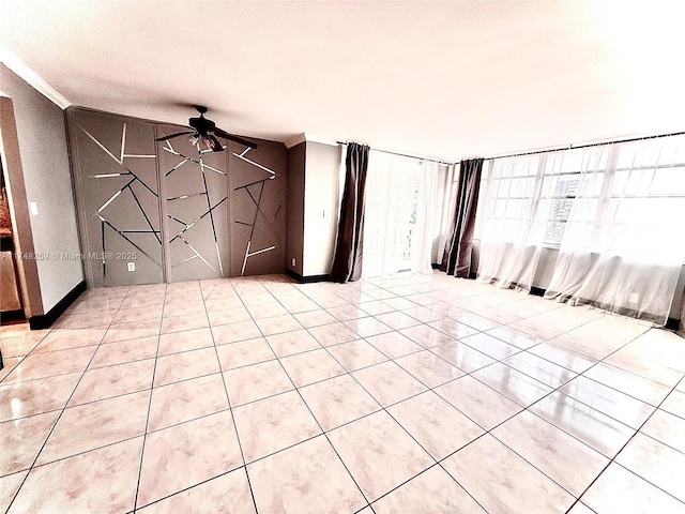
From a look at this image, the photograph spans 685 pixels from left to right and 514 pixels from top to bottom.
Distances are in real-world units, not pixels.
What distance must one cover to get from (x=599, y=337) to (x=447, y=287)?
2.06m

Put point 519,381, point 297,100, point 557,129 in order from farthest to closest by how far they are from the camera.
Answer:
point 557,129 > point 297,100 > point 519,381

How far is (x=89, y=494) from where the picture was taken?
1.22m

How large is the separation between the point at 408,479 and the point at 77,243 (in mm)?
4581

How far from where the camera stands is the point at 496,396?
202 centimetres

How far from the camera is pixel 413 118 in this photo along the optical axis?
3256mm

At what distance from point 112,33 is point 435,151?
4445 millimetres

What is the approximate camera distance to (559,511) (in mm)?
1246

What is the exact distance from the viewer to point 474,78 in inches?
88.4

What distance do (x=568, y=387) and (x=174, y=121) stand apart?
531 cm

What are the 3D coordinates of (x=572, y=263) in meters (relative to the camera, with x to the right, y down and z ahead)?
(3.49, 0.11, 4.21)

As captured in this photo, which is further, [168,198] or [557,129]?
[168,198]

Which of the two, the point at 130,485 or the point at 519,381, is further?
the point at 519,381

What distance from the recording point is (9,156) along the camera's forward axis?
242 centimetres

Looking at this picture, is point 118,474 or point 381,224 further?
point 381,224

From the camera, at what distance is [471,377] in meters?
2.23

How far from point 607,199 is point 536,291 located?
1659 mm

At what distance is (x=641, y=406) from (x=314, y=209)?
161 inches

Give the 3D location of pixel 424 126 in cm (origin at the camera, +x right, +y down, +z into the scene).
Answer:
(105, -167, 356)

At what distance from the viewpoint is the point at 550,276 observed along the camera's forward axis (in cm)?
452

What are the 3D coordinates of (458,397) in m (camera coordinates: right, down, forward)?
(0.83, 1.00, 1.97)

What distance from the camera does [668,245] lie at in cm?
339

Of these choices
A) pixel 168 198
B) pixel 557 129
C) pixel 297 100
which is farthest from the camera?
pixel 168 198
